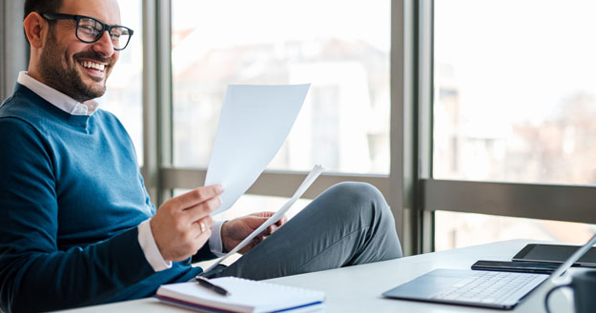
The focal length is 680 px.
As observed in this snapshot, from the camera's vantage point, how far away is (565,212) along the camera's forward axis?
5.85 feet

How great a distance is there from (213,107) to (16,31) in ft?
3.07

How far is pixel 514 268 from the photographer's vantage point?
122 cm

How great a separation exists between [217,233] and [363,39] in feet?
3.26

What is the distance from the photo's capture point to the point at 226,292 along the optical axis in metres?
0.89

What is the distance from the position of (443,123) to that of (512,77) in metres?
0.26

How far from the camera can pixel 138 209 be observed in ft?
4.85

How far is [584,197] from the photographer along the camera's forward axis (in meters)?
1.75

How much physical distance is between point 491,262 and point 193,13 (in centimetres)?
195

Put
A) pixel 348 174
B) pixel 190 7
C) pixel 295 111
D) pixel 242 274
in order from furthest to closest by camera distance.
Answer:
1. pixel 190 7
2. pixel 348 174
3. pixel 242 274
4. pixel 295 111

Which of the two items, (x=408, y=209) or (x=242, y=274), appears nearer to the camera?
(x=242, y=274)

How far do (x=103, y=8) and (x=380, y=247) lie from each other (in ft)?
2.55

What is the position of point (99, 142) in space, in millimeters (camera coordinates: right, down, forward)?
(-430, -31, 1496)

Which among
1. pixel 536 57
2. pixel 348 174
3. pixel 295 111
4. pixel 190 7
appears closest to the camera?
pixel 295 111

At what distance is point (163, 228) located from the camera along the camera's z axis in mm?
1071

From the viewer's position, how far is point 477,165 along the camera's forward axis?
2015 mm

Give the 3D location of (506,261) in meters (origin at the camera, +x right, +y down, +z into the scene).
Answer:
(0.41, 0.20, 1.32)

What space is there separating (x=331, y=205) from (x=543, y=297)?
47 centimetres

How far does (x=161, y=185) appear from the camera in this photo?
3.00 metres

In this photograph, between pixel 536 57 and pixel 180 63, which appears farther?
pixel 180 63

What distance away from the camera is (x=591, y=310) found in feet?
2.39

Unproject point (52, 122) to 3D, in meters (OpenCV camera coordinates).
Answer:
(-0.49, -0.07, 1.39)

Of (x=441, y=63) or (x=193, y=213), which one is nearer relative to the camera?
(x=193, y=213)
